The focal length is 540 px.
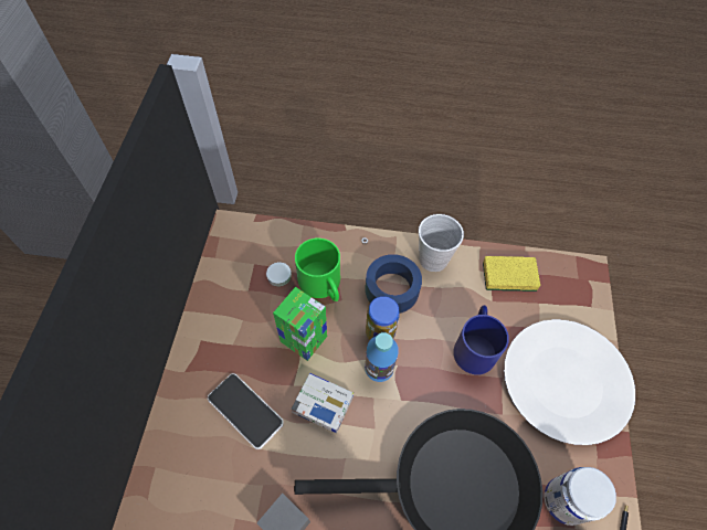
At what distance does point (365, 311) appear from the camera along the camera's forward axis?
108.4 centimetres

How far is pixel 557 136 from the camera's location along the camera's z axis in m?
2.314

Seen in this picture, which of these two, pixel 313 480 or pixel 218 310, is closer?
pixel 313 480

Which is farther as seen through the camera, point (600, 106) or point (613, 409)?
point (600, 106)

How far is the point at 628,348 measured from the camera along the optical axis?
5.973 ft

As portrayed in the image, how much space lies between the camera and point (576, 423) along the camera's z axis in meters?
0.970

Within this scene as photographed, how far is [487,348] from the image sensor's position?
1.045 metres

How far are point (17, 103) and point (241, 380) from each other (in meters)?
0.888

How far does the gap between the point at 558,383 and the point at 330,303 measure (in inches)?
18.29

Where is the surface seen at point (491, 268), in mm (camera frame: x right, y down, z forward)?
(285, 8, 1111)

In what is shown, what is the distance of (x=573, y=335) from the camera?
3.451 feet

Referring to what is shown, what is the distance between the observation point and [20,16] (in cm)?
120.9

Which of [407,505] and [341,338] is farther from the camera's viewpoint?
[341,338]

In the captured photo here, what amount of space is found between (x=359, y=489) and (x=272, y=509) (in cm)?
14.1

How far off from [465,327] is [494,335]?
0.067 m

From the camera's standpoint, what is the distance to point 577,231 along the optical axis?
81.20 inches

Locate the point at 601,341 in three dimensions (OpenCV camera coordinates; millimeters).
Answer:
(482, 149, 1040)
